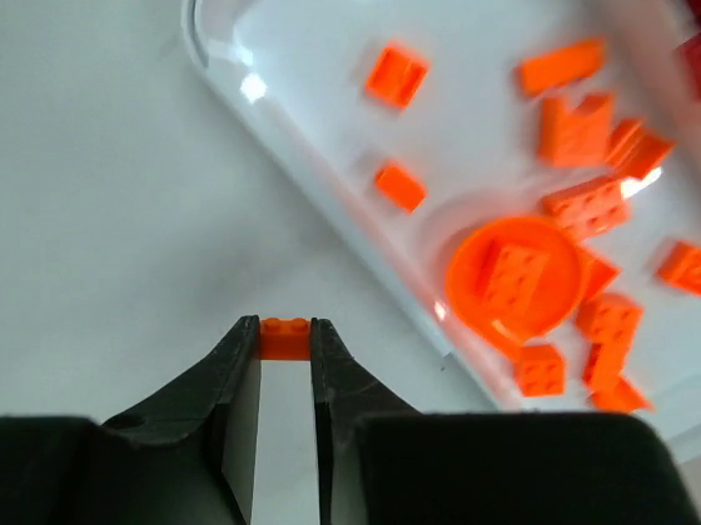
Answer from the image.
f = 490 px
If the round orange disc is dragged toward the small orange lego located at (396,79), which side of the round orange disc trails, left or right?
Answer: right
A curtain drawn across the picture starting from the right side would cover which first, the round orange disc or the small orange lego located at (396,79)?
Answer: the round orange disc
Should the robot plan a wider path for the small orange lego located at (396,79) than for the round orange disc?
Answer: no
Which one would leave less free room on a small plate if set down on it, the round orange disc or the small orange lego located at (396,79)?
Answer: the round orange disc
